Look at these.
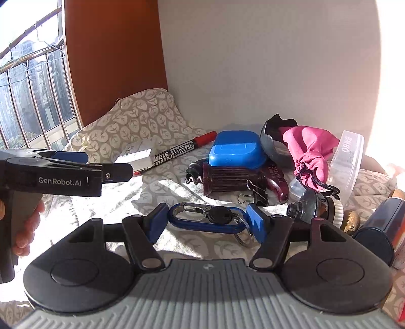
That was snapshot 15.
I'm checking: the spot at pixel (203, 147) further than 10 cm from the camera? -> yes
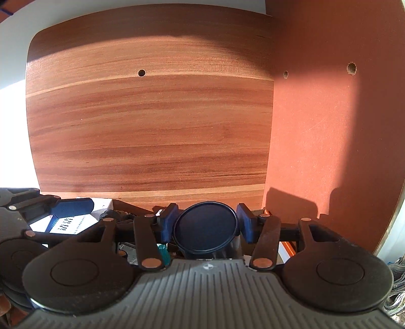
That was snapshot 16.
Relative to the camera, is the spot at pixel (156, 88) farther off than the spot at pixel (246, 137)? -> no
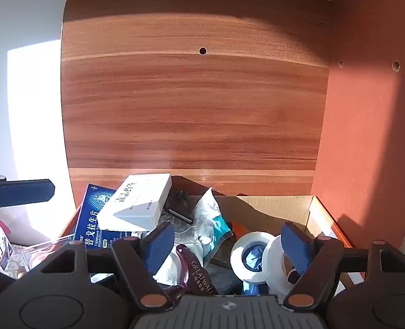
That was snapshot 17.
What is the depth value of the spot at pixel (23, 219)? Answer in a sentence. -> As far as I can tell, the spot at pixel (23, 219) is 26.4 cm from the camera.
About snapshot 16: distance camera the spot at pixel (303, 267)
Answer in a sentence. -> The spot at pixel (303, 267) is at a depth of 5.0 cm.
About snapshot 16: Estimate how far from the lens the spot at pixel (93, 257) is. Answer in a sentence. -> Measured from the camera, the spot at pixel (93, 257) is 5.2 cm away.
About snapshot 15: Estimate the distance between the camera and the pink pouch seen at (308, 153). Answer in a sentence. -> From the lens, the pink pouch seen at (308, 153) is about 14.2 cm away.
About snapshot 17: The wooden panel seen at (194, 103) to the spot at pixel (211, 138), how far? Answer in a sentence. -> Going straight from the wooden panel seen at (194, 103) to the spot at pixel (211, 138) covers 3.7 cm.
